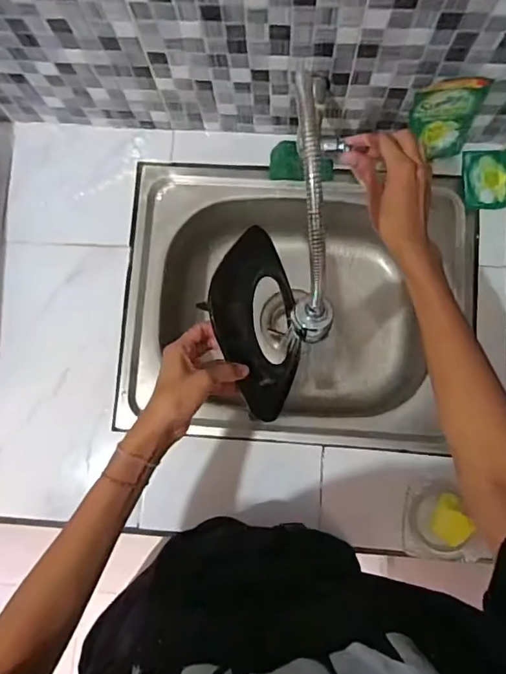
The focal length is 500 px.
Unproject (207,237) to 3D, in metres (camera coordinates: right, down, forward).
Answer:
(-0.072, -0.159, 0.802)

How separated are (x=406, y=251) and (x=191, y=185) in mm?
385

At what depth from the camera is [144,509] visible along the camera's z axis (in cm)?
70.1

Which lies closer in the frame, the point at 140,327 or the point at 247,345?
the point at 247,345

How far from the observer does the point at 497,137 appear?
0.716 meters

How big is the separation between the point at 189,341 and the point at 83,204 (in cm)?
35.1

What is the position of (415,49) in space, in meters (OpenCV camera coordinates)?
(0.181, -0.321, 0.563)

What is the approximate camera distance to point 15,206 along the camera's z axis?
2.491ft

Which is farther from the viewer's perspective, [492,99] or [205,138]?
[205,138]

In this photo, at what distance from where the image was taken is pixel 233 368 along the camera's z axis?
547 mm

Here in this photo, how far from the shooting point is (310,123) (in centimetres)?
41.9

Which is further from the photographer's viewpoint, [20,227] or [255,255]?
[20,227]

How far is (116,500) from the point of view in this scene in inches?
18.29

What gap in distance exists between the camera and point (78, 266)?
754 mm

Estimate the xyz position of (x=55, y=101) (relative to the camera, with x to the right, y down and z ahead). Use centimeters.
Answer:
(-28.0, -33.3, 71.5)

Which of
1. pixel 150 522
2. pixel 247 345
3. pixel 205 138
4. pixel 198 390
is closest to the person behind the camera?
pixel 198 390

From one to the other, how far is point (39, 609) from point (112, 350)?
14.89 inches

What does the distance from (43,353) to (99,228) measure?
0.202m

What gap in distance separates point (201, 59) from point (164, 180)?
0.654 ft

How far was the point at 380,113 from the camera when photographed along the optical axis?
682 mm

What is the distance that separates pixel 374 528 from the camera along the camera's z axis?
667mm

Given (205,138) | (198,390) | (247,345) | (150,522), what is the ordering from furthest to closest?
(205,138) → (150,522) → (247,345) → (198,390)

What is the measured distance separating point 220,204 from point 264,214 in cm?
7.4
